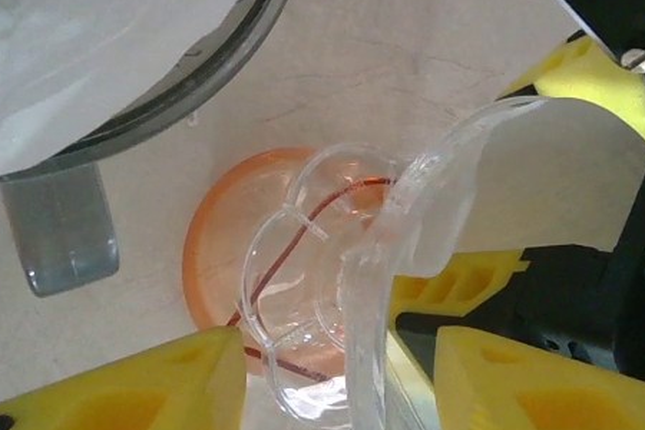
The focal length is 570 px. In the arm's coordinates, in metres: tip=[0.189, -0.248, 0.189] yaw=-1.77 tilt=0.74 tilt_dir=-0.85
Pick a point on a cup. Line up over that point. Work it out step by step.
Cup: pixel (215, 228)
Where the gripper would land: (144, 267)
Error right in the picture ≈ 0.030 m
Error up in the picture ≈ 0.016 m
Picture right, in the arm's axes = (cos(yaw), sin(yaw)) = (cos(-1.77), sin(-1.77)) = (-0.198, -0.980)
Picture up, in the arm's axes = (-sin(yaw), cos(yaw)) = (0.980, -0.198)
Move = error right × picture right + error up × picture up = 0.030 × (-0.198, -0.980) + 0.016 × (0.980, -0.198) = (0.010, -0.033) m
Target = tip + move = (0.189, -0.248) + (0.010, -0.033) = (0.199, -0.281) m
Length of the move = √(0.010² + (-0.033)²) = 0.034 m
Lined up before the move (within 0.02 m)? 0.034 ≥ 0.02, so no
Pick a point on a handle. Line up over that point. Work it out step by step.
Handle: pixel (58, 228)
Where the gripper would land: (144, 267)
Error right in the picture ≈ -0.042 m
Error up in the picture ≈ 0.022 m
Picture right, in the arm's axes = (cos(yaw), sin(yaw)) = (cos(-1.77), sin(-1.77)) = (-0.198, -0.980)
Picture up, in the arm's axes = (-sin(yaw), cos(yaw)) = (0.980, -0.198)
Move = error right × picture right + error up × picture up = -0.042 × (-0.198, -0.980) + 0.022 × (0.980, -0.198) = (0.030, 0.037) m
Target = tip + move = (0.189, -0.248) + (0.030, 0.037) = (0.219, -0.211) m
Length of the move = √(0.030² + 0.037²) = 0.048 m
Lined up before the move (within 0.02 m)? 0.048 ≥ 0.02, so no
